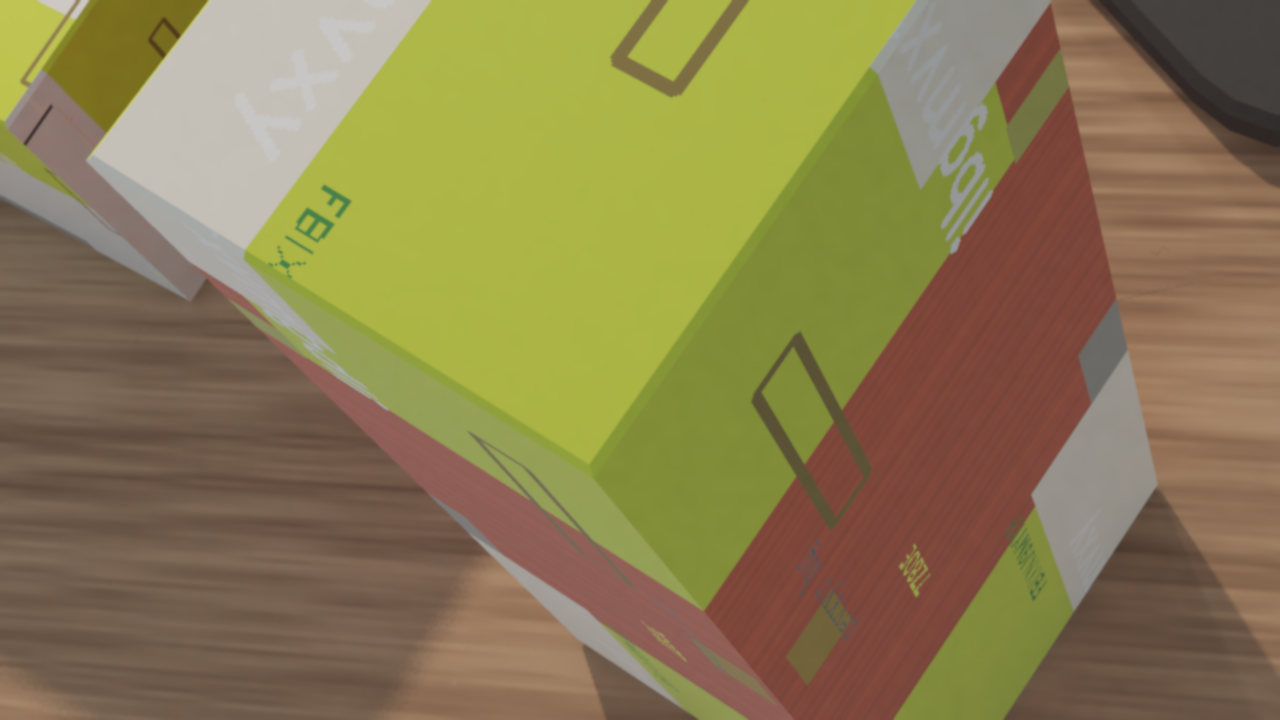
- more distant of the surface at (374, 527) / the surface at (619, 605): the surface at (374, 527)
- greater camera distance (the surface at (929, 579), the surface at (148, 406)): the surface at (148, 406)
- closer one (the surface at (555, 512), the surface at (1166, 73)): the surface at (555, 512)
- the surface at (17, 543) depth value: 458 mm
